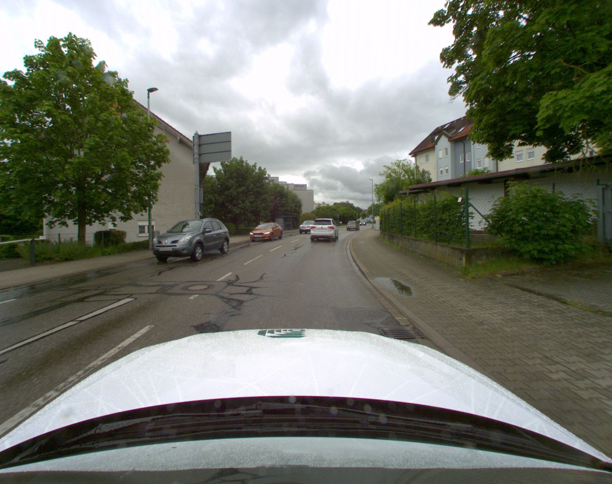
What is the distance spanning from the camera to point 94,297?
18.9 feet

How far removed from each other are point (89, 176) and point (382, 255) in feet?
43.8

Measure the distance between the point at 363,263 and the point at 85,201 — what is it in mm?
11755

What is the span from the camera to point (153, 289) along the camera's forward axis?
6305 millimetres

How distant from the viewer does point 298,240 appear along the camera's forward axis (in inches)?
844

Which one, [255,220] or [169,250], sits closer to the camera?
[169,250]

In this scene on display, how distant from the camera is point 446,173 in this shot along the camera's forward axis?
4754 cm

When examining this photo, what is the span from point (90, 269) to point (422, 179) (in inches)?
1718

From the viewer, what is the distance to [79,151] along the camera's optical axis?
12183mm

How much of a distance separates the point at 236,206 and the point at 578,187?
1030 inches

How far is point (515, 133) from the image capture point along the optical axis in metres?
8.94

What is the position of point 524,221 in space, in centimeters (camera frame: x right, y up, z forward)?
(484, 48, 707)

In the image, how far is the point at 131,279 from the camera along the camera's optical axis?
7.62m

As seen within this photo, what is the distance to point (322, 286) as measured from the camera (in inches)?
277

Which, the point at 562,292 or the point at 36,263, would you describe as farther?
the point at 36,263

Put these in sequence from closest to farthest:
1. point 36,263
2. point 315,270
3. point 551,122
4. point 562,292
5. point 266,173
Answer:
point 562,292 → point 551,122 → point 315,270 → point 36,263 → point 266,173

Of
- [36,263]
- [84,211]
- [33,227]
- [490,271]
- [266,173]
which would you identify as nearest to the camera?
[490,271]

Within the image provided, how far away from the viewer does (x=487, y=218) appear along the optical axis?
7.69m

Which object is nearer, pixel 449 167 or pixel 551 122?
pixel 551 122

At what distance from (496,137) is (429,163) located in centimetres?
4543

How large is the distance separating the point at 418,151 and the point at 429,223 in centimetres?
4542

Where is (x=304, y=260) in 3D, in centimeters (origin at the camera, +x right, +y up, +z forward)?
(-12, -66, 1125)

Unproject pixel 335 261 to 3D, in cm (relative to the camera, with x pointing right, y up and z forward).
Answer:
(104, -72, 1124)
